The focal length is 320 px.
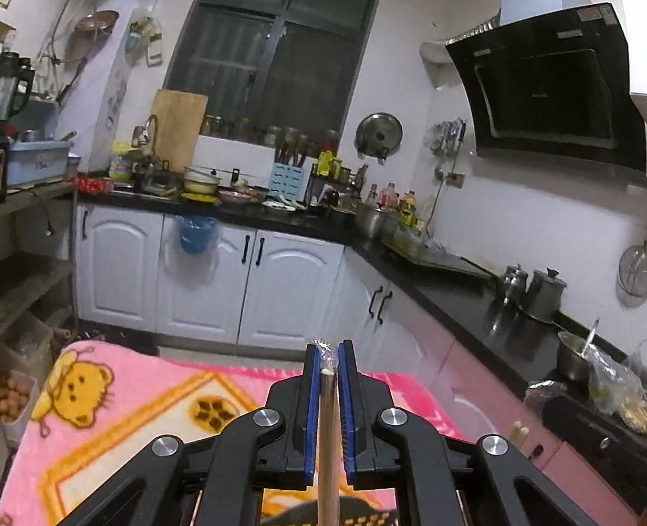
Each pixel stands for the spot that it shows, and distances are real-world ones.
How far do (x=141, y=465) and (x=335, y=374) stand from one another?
0.067 meters

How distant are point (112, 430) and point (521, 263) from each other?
56.00 inches

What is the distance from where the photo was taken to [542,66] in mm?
813

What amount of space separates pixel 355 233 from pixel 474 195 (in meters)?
0.643

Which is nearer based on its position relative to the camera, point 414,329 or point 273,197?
point 414,329

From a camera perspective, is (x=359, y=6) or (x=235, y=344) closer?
(x=235, y=344)

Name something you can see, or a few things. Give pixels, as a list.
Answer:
- black counter [456, 286]
- wooden chopstick [327, 470]

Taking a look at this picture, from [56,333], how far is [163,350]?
0.547m

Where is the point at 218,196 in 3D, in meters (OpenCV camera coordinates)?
(-0.523, -0.337, 1.543)

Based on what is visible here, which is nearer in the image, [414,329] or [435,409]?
[435,409]

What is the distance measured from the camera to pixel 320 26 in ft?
5.633

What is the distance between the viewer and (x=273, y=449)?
0.070m

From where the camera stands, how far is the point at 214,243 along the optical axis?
1.332 m

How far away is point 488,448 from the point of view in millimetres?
61

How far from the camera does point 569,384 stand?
500mm

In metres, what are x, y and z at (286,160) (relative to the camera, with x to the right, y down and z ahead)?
(-0.217, -0.608, 1.839)

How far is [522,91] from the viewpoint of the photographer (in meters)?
0.971

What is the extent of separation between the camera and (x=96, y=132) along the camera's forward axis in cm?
126.6
